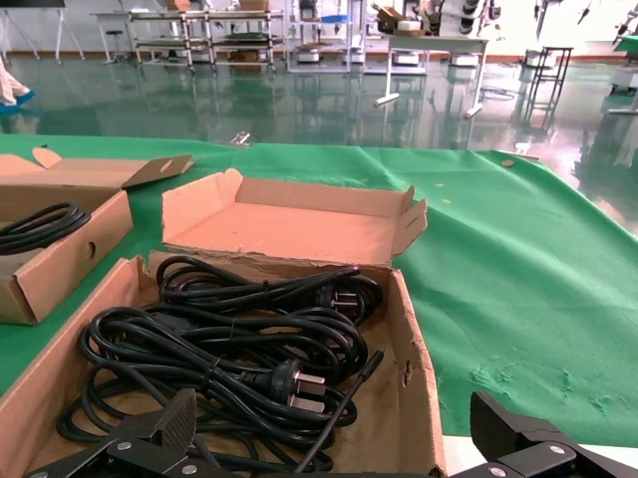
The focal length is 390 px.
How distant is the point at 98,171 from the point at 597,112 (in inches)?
155.91

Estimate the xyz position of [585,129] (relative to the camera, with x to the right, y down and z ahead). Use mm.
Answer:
(2035, -854, 2970)

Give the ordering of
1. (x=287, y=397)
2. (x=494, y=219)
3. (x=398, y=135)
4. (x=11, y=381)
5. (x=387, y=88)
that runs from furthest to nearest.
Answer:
(x=387, y=88), (x=398, y=135), (x=494, y=219), (x=11, y=381), (x=287, y=397)

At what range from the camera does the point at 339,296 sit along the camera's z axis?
1.085 feet

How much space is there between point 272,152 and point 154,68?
533.6cm

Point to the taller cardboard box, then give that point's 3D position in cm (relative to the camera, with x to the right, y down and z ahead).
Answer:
[414, 378], at (6.0, 8.9, 25.2)

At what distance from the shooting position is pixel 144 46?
5.09 m

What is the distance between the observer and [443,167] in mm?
650

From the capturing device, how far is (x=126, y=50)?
5309mm

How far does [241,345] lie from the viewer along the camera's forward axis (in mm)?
298

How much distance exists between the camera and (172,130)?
3.10 metres

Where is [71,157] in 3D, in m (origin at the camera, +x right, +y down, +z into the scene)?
(-0.449, -0.149, 0.695)

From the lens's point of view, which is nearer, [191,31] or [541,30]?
[541,30]

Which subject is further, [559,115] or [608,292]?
[559,115]

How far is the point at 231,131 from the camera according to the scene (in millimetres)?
3056

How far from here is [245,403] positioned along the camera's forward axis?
0.25 m

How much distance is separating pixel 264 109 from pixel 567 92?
2.97 m

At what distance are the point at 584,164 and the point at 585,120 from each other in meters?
0.99
